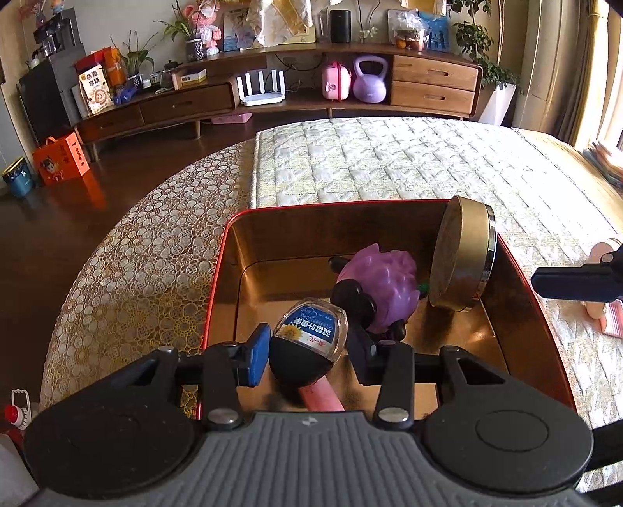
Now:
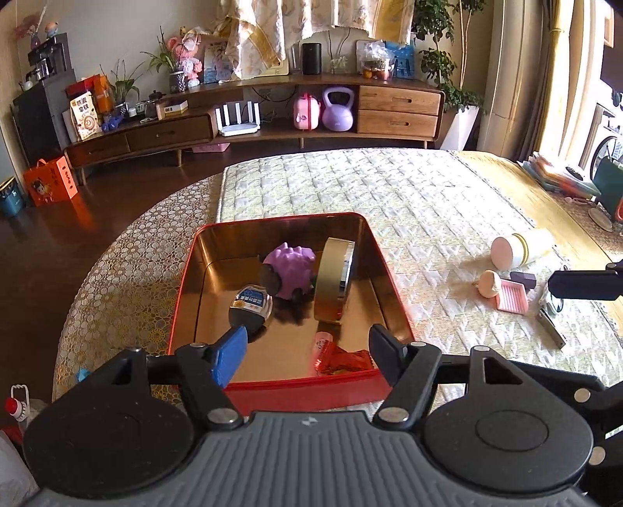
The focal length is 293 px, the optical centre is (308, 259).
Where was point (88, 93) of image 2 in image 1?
[98, 66]
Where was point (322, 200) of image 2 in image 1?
[392, 177]
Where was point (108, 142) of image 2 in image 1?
[120, 116]
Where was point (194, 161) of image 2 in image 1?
[213, 133]
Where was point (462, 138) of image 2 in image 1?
[498, 117]
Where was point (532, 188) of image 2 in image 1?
[599, 180]
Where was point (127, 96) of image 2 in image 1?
[140, 68]
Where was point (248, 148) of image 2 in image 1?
[273, 119]
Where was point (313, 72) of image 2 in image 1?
[342, 40]
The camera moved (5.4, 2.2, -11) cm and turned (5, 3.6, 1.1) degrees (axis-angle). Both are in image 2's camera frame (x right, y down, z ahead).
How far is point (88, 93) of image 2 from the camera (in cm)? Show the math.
Same point in image 1: (98, 66)
Lens distortion: too large to triangulate
Estimated depth ≈ 132.2 cm
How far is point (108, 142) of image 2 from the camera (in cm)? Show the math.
Same point in image 1: (120, 116)
Lens distortion: too large to triangulate
Estimated depth ≈ 144.7 cm
